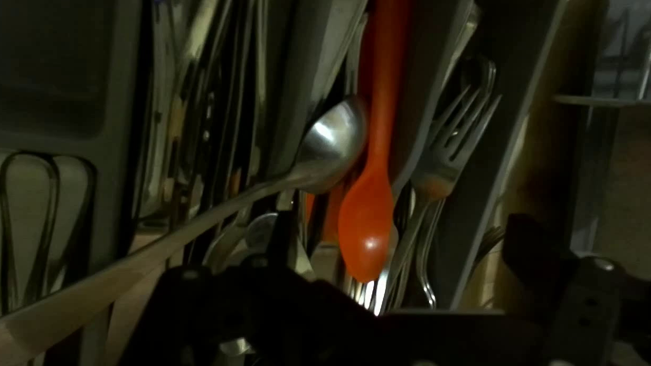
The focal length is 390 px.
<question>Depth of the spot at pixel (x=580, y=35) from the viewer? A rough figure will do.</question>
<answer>Depth: 25cm.</answer>
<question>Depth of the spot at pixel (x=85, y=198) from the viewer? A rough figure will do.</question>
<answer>Depth: 16cm.</answer>
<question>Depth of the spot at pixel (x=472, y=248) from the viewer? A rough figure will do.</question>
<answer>Depth: 22cm.</answer>
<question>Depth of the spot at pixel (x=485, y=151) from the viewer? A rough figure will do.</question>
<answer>Depth: 21cm.</answer>
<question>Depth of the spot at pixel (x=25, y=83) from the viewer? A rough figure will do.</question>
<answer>Depth: 16cm.</answer>
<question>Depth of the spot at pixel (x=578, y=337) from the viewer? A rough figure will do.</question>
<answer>Depth: 8cm.</answer>
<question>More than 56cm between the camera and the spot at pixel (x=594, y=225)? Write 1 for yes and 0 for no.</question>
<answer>0</answer>
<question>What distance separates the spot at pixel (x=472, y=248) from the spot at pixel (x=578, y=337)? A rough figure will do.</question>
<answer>It's about 15cm.</answer>
